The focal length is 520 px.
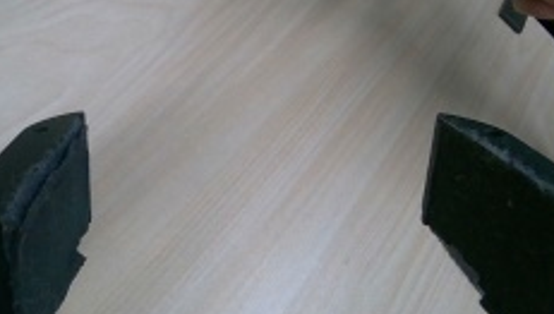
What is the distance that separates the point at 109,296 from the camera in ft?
0.586

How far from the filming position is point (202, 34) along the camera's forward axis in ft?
0.796

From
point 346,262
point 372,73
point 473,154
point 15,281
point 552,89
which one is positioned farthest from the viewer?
point 552,89

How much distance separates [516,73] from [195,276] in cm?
28.3

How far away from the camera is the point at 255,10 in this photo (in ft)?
0.876

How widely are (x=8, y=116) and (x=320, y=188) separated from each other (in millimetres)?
138

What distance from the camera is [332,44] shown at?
0.288m

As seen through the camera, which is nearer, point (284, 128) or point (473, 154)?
point (473, 154)

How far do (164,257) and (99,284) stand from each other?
0.085ft

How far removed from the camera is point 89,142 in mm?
194

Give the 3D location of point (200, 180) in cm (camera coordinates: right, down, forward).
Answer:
(-3.2, 1.0, 21.4)

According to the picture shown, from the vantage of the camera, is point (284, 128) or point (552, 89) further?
point (552, 89)

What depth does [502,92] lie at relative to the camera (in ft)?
1.171

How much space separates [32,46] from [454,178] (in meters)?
0.168

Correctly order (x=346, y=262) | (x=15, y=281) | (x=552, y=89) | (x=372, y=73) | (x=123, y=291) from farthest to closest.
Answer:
(x=552, y=89) → (x=372, y=73) → (x=346, y=262) → (x=123, y=291) → (x=15, y=281)

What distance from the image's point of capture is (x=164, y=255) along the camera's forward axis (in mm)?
195

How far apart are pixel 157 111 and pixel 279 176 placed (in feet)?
0.203

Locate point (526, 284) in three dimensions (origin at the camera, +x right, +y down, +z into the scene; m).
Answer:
(0.036, 0.018, 0.082)

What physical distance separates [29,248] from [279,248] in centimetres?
15.7

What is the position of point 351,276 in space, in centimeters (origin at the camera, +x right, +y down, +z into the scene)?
(3.1, 5.2, 23.7)

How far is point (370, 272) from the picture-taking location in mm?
244

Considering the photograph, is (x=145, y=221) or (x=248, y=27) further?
(x=248, y=27)

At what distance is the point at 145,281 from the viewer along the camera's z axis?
187 mm
